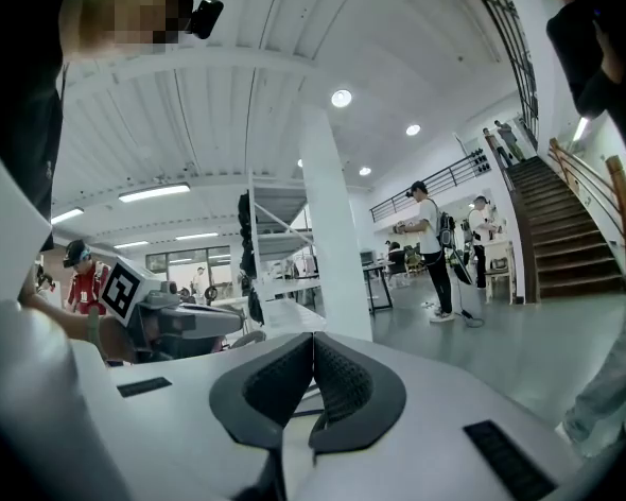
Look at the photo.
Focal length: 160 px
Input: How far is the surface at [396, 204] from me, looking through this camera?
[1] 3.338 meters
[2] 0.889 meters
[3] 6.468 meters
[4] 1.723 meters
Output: 3
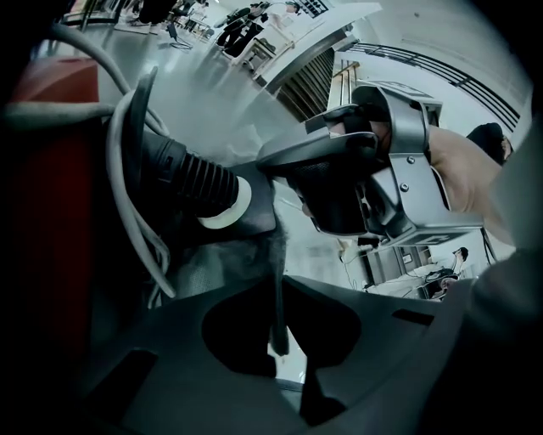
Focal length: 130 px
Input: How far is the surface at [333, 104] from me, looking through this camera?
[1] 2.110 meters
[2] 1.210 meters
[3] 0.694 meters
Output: 1
